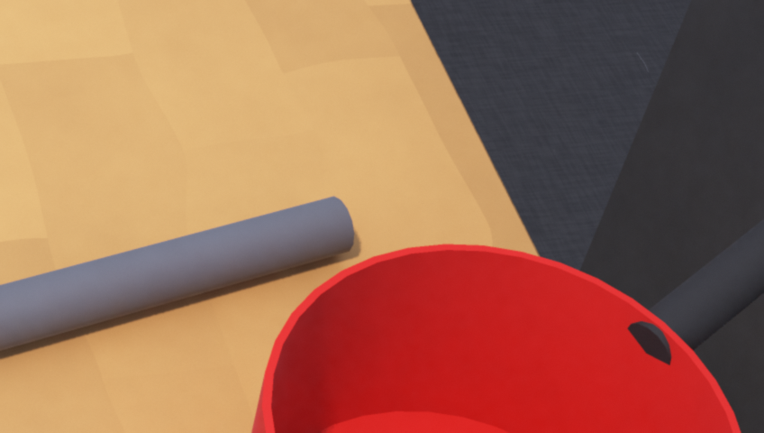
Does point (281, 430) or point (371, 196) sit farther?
point (371, 196)

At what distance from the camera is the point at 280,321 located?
802mm

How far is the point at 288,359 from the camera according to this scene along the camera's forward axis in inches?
27.20

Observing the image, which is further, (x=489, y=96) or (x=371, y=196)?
(x=489, y=96)

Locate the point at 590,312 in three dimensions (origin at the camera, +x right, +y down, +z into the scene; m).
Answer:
(0.078, 0.036, 0.728)

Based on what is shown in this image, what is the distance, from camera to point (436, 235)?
85.8 centimetres

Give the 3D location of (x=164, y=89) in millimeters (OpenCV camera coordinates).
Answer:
(-99, -57, 887)

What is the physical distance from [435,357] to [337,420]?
0.05m

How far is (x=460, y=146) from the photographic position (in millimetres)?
903

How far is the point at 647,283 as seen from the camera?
1.20 meters

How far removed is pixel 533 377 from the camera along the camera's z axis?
2.489 ft

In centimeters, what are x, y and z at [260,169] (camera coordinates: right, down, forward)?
(-5.4, -2.1, 86.4)

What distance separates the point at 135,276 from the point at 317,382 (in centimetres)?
9.1

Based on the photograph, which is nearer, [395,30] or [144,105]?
[144,105]

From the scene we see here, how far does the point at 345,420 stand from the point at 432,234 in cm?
12.2

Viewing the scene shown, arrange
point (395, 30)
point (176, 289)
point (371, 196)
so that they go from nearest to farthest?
point (176, 289)
point (371, 196)
point (395, 30)

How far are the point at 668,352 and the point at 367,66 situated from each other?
0.897ft

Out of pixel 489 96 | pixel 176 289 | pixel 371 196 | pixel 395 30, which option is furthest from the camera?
pixel 489 96

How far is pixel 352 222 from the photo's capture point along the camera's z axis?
852mm

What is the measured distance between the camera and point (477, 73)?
7.242 ft

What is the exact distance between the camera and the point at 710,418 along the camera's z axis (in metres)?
0.70

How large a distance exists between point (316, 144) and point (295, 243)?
0.09 m

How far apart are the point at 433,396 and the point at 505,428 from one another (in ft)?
0.11
